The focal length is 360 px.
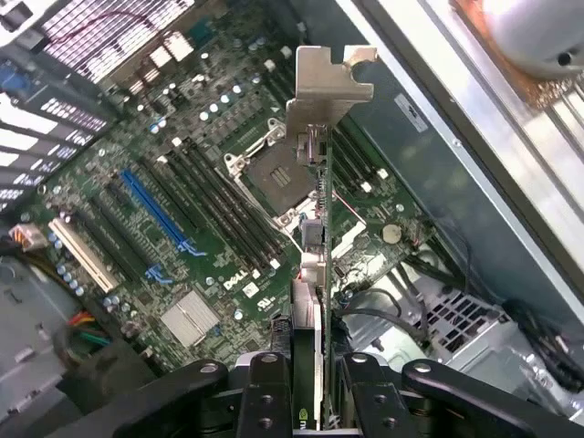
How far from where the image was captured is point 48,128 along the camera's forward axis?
28.4 cm

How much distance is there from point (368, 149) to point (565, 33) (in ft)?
0.66

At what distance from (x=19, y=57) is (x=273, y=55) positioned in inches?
8.15

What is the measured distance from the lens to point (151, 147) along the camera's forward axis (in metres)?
0.35

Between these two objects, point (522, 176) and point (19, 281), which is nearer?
point (19, 281)

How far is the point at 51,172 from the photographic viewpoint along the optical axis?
0.34 m

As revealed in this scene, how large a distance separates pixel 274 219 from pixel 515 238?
0.21 m

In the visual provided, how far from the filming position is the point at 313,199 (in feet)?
1.17

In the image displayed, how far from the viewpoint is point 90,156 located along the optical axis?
352 mm

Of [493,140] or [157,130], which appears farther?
[493,140]

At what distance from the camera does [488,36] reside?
372 mm

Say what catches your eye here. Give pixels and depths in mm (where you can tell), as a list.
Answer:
- motherboard (202,183): 354 mm
- silver bracket (328,84): 114 mm
- CPU socket (268,178): 354 mm
- gpu (315,275)

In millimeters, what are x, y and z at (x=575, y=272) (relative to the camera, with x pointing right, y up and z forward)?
(175, -30, 218)

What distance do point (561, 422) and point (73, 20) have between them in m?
0.30

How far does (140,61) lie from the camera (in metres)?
0.33

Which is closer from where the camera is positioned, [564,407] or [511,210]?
[511,210]

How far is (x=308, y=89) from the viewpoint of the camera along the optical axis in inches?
4.49

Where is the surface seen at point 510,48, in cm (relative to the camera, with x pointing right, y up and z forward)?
(22.3, 17.7, 36.1)
